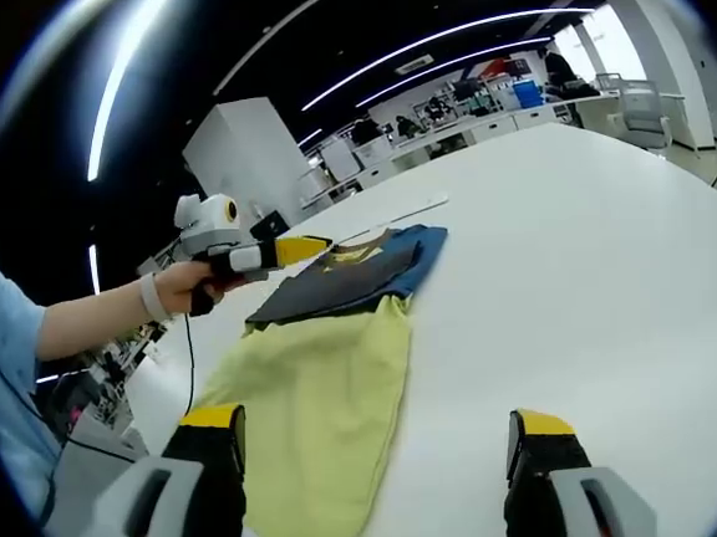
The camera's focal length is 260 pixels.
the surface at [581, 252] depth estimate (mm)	168
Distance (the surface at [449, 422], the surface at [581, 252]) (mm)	182
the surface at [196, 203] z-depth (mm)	261
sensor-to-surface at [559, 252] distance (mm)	187
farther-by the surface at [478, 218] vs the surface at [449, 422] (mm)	204
